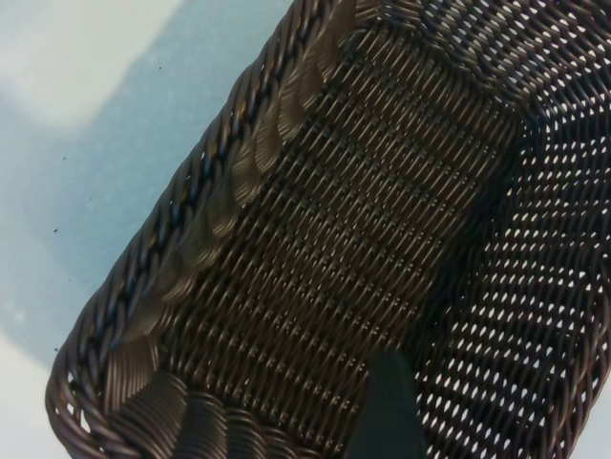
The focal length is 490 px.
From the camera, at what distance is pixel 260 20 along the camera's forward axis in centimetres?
21.7
